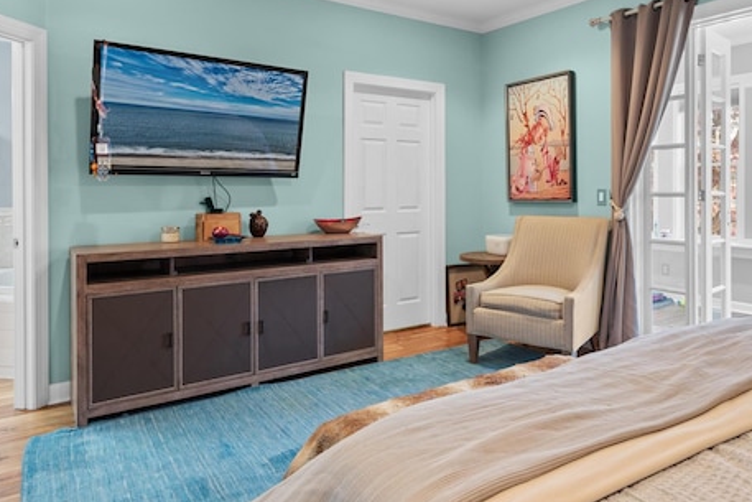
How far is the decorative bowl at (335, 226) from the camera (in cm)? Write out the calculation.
Opposite edges: (314, 223), (360, 220)
True span ≈ 32.0 cm
Span in the image = √((360 - 314)² + (223 - 220)²) = 46 px
Focal length ≈ 570 px
Distance from the camera = focal length · true span / span in the image = 570 · 32.0 / 46 = 396.5 cm
